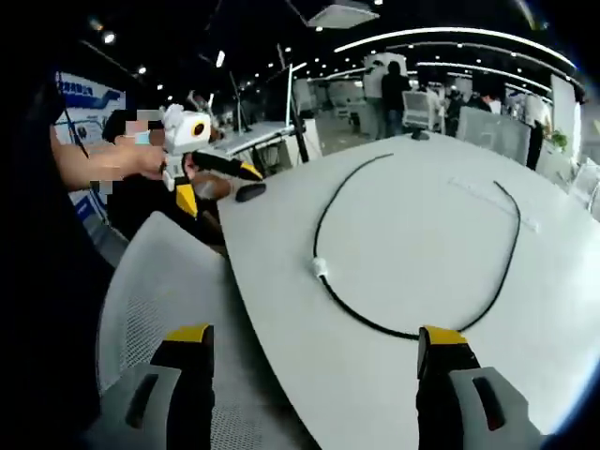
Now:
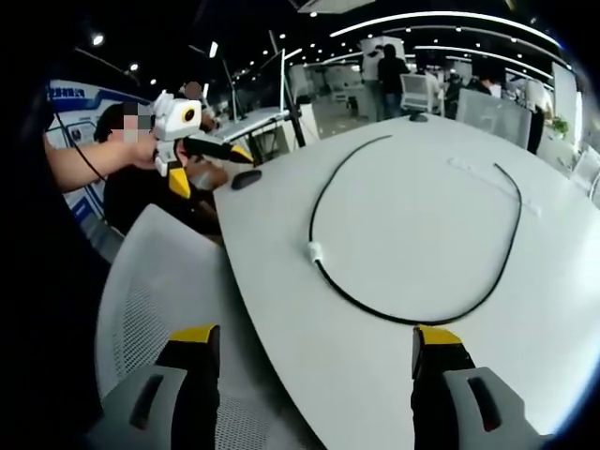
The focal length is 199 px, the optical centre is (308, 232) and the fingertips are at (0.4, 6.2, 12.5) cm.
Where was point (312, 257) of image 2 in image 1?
[317, 273]
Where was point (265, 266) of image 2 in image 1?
[269, 280]
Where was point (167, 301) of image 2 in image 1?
[170, 310]
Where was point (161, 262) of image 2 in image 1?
[165, 270]
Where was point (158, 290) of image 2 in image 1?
[163, 297]
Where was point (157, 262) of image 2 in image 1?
[160, 271]
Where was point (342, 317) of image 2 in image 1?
[346, 331]
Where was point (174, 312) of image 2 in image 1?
[178, 319]
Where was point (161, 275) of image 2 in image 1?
[166, 282]
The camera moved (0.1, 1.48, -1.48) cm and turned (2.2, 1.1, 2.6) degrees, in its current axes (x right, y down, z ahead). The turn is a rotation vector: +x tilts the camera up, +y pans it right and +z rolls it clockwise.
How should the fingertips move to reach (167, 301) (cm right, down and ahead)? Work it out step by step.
Match in image 1: (170, 310)
Lens distortion: too large to triangulate
Depth by eye ≈ 20.8 cm
Right of the camera ≈ -19.3 cm
Down from the camera ≈ 9.4 cm
From the fingertips = (right, down, depth) − fingertips = (-19.3, 9.4, 20.8) − (0.4, 6.2, 12.5) = (-19.7, 3.2, 8.3) cm
Is that point where the fingertips would close? no
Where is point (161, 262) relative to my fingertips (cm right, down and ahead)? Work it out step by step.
Match in image 1: (165, 270)
Lens distortion: too large to triangulate
Depth by eye ≈ 24.6 cm
Right of the camera ≈ -23.0 cm
Down from the camera ≈ 4.6 cm
From the fingertips = (right, down, depth) − fingertips = (-23.0, 4.6, 24.6) − (0.4, 6.2, 12.5) = (-23.4, -1.6, 12.1) cm
Is that point where the fingertips would close? no
